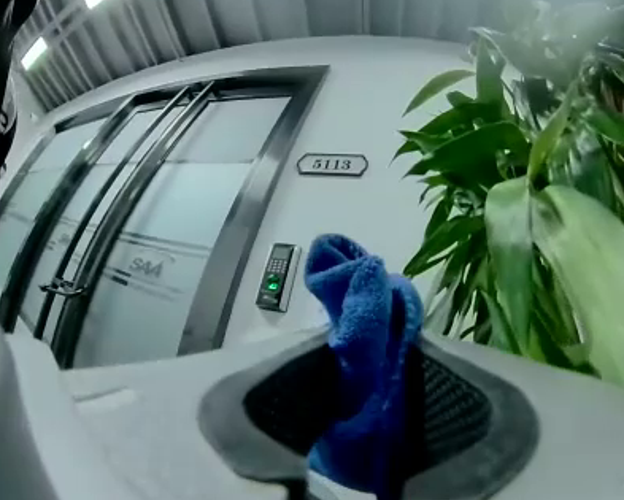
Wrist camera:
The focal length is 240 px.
### Judge whether the surface at (196, 264) lies more than 1.6m away from the camera. Yes or no?
no

### What's the distance to the surface at (518, 102) from the camera position?
0.222m

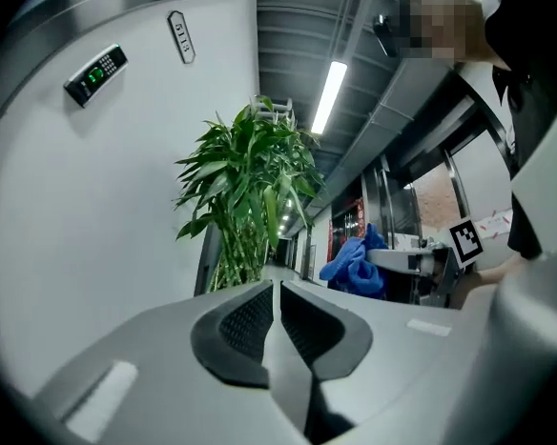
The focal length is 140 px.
### Judge whether the plant at (248, 191) lies more than 0.2m away from the camera. Yes or no?
yes

### What's the distance to the cloth at (356, 266) from the camera position?
0.188m

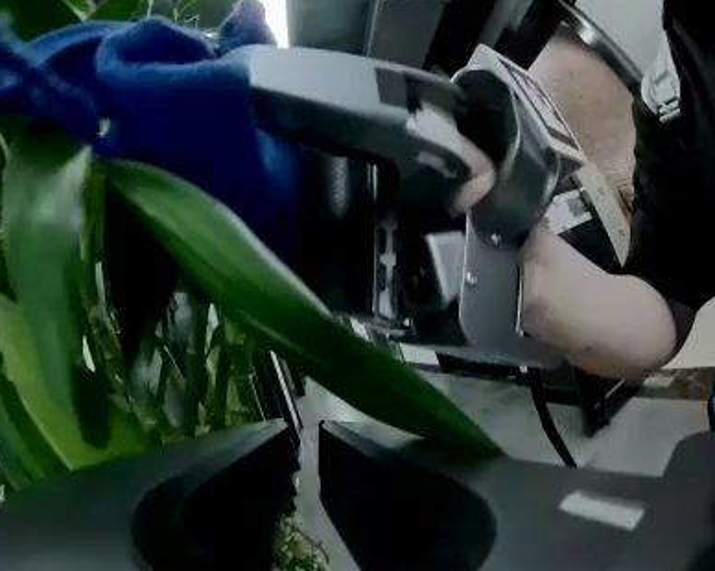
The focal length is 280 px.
### Judge whether the surface at (446, 223) lies more than 0.26m away from the camera. Yes or no?
no

### What's the distance to the surface at (408, 174) from the camera position?
0.128m

